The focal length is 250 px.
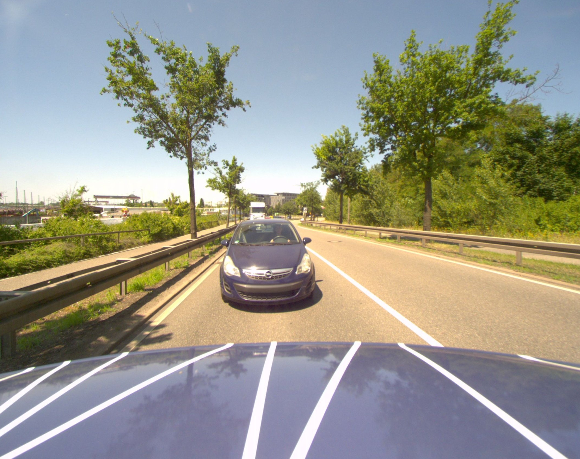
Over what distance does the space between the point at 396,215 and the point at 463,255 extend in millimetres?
18717

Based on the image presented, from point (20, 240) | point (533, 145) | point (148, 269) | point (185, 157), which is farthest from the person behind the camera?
point (533, 145)

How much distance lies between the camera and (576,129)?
21189mm

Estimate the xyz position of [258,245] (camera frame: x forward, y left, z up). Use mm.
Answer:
(6145, 812, -384)

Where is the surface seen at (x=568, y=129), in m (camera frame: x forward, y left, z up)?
(21.84, -23.01, 8.33)

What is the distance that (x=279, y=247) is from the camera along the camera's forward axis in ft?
16.9

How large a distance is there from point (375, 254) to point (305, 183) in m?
25.4

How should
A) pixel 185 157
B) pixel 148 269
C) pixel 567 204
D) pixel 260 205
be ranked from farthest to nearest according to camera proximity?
pixel 260 205 > pixel 567 204 > pixel 185 157 > pixel 148 269

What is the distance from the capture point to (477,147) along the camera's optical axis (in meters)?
29.1

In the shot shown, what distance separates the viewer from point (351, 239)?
648 inches

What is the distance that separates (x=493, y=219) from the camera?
16657mm

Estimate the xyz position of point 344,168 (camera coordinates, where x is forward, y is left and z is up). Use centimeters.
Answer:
(2161, -464, 530)

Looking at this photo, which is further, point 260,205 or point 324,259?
point 260,205

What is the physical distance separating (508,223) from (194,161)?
18034 millimetres

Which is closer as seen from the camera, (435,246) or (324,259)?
(324,259)

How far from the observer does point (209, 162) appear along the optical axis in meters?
10.5

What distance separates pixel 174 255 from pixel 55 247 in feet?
16.8

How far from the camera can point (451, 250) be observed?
10.7 m

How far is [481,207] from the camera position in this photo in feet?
57.3

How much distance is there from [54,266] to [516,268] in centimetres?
1303

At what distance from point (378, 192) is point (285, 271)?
2671cm

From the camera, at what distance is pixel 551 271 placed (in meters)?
6.98

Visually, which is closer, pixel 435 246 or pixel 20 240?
pixel 20 240
